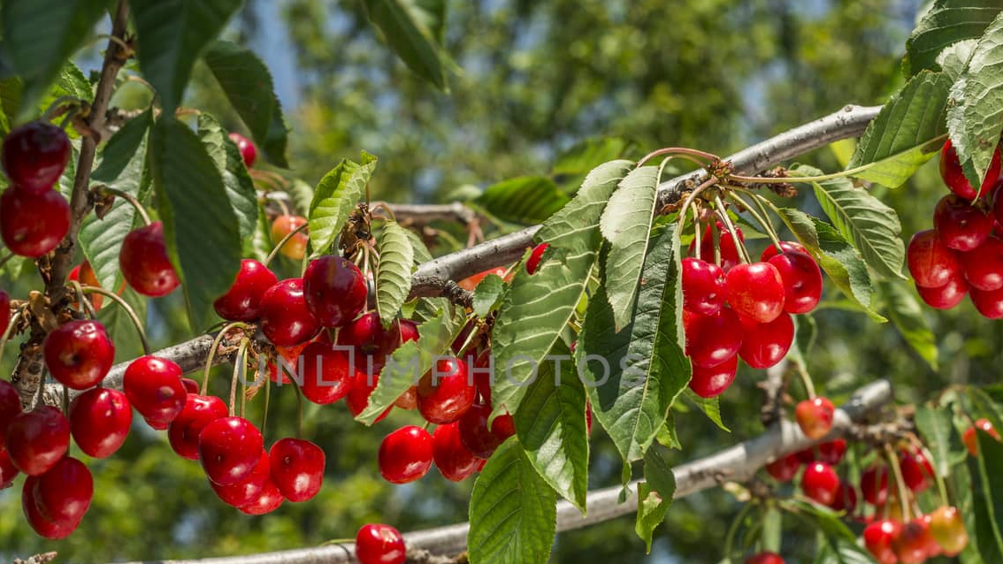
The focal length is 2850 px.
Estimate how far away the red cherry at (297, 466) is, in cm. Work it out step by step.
Edges: (297, 438), (297, 502)
True size ≈ 2.5 cm
Size in pixels = 502 - 438 = 64 px
Depth = focal length * true size / size in pixels = 2850 * 2.5 / 64 = 111.3 cm
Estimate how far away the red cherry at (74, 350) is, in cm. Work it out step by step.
Edges: (42, 354), (114, 354)
True size ≈ 2.5 cm
Size in pixels = 114 - 42 = 72 px
Depth = focal length * true size / size in pixels = 2850 * 2.5 / 72 = 99.0 cm
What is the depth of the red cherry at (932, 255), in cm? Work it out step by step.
Edges: (932, 228), (932, 289)
True size ≈ 2.3 cm
Size in pixels = 289 - 228 = 61 px
Depth = focal length * true size / size in pixels = 2850 * 2.3 / 61 = 107.5 cm
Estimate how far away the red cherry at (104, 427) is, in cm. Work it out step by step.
Edges: (100, 387), (100, 458)
True size ≈ 2.5 cm
Size in pixels = 458 - 387 = 71 px
Depth = focal length * true size / size in pixels = 2850 * 2.5 / 71 = 100.4 cm
